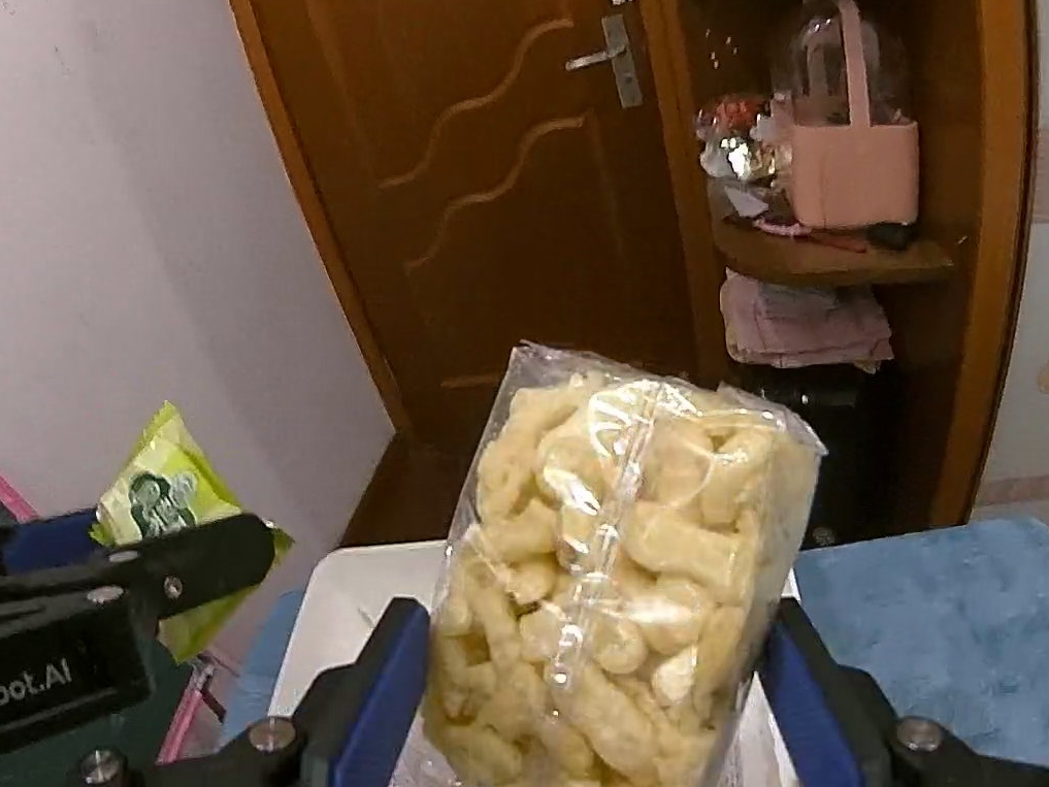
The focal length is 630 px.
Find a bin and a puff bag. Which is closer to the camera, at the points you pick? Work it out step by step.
Bin: pixel (314, 641), depth ≈ 38.0 cm
Puff bag: pixel (623, 610), depth ≈ 10.2 cm
Compare the depths: 10.2 < 38.0
Closer: puff bag
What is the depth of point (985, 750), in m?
0.292
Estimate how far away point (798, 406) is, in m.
1.018
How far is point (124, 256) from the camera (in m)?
0.808
